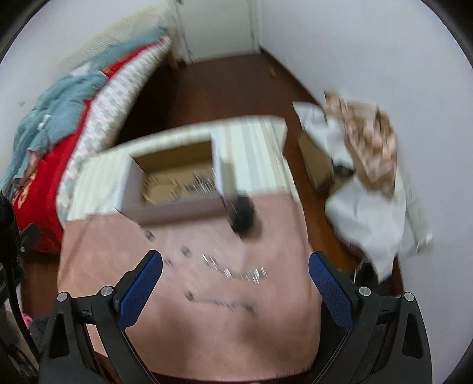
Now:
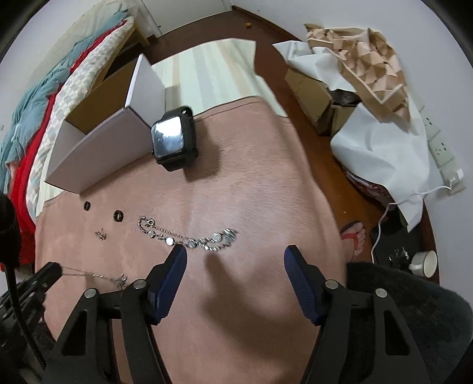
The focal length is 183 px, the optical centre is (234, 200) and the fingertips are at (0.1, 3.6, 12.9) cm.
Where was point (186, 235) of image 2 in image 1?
[238, 272]
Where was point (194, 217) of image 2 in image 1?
[243, 262]
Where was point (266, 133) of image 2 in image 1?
[289, 218]
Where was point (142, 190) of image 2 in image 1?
[206, 238]
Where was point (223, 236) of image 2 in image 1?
[259, 274]
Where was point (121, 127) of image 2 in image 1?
[207, 202]
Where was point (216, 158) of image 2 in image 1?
[259, 229]
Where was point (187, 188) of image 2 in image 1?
[240, 243]
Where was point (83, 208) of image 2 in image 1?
[144, 236]
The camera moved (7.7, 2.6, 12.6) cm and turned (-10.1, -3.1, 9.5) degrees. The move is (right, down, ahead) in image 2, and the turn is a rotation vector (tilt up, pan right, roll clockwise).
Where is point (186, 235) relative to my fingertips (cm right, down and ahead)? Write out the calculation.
Same point in image 1: (238, 272)
Lens distortion: small
Corrected for the turn = (238, 272) rotated by (10.1, 3.1, -9.5) degrees = (256, 235)
Parallax in x = 256 - 186 = 70 px
Pixels from centre = 256 - 234 = 22 px
Depth = (focal length * move right - pixels from centre * move ahead) / parallax = (183 * 7.7 - 22 * 12.6) / 70 = (1409.1 - 277.2) / 70 = 1131.9 / 70 = 16.2 cm
Right of the camera ≈ -4.4 cm
Down from the camera ≈ 3.2 cm
From the fingertips = (right, down, depth) - fingertips = (-4.4, 3.2, 16.2) - (0.1, 3.6, 12.9) = (-4.5, -0.4, 3.3) cm
Between the fingers? no
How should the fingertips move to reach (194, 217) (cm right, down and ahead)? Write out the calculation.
Same point in image 1: (243, 262)
Lens distortion: small
Corrected for the turn = (243, 262) rotated by (10.1, 3.1, -9.5) degrees = (260, 225)
Parallax in x = 260 - 194 = 66 px
Pixels from centre = 260 - 234 = 26 px
Depth = (focal length * move right - pixels from centre * move ahead) / parallax = (183 * 7.7 - 26 * 12.6) / 66 = (1409.1 - 327.6) / 66 = 1081.5 / 66 = 16.4 cm
Right of the camera = (x - centre x) * depth / focal length = (194 - 234) * 16.4 / 183 = -3.6 cm
Down from the camera = (y - centre y) * depth / focal length = (217 - 200) * 16.4 / 183 = 1.5 cm
From the fingertips = (right, down, depth) - fingertips = (-3.6, 1.5, 16.4) - (0.1, 3.6, 12.9) = (-3.7, -2.1, 3.5) cm
Between the fingers? no
